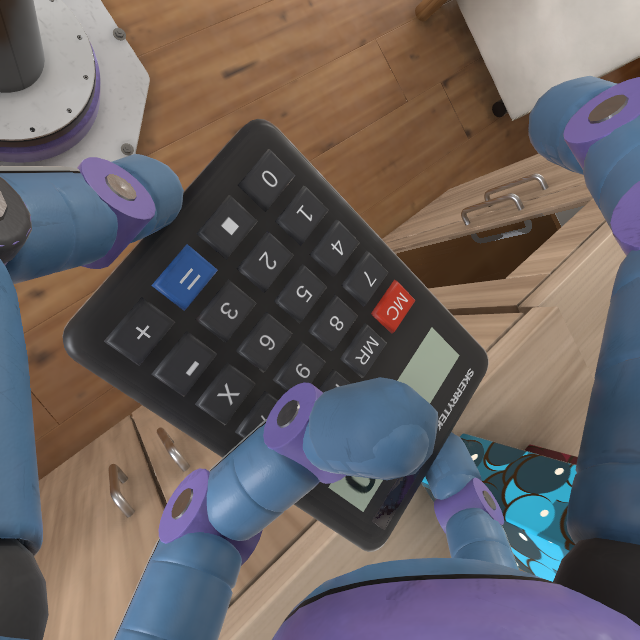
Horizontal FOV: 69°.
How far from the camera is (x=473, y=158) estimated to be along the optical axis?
1.477m

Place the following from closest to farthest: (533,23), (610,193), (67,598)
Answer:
(610,193)
(67,598)
(533,23)

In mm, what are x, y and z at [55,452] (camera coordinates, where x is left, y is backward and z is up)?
(550, -966, -275)

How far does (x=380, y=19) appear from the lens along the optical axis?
1.334 m

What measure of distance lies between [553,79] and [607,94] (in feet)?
4.718

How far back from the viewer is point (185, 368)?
0.478 ft

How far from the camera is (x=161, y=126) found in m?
1.069

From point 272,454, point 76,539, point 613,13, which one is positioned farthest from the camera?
point 613,13

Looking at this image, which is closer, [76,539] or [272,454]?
[272,454]

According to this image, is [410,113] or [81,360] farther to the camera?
[410,113]

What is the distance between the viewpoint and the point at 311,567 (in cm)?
27.6

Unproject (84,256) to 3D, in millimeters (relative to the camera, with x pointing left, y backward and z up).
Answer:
(52, -102, 14)

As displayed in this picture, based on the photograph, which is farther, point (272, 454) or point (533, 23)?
point (533, 23)

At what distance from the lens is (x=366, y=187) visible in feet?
4.277

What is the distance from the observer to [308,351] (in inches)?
6.49

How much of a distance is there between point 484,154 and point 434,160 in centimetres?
20.9

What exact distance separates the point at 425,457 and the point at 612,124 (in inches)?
3.22

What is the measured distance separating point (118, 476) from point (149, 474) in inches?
2.16

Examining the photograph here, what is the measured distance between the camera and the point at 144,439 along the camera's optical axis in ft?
2.376

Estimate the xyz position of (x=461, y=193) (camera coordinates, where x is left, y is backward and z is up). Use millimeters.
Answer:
(-356, -1170, 319)

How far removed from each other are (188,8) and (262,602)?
1258 mm

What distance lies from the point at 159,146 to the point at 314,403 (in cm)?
110.3

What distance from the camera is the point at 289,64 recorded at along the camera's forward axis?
3.968 feet
